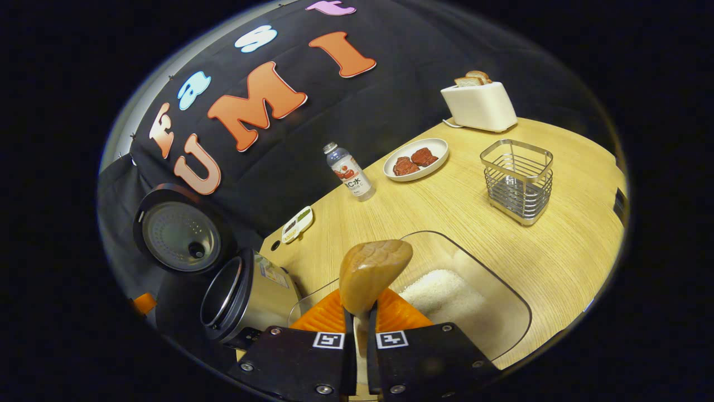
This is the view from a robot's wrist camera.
For this image, determine the depth of the spot at column 254, row 285. Measure in centimeters.
Answer:
19.4 centimeters
the depth at the spot at column 212, row 247? Measure in centimeters.
Answer:
25.6 centimeters
What depth does the camera see the spot at column 442, row 105 at? Measure in centimeters.
Answer:
57.4 centimeters
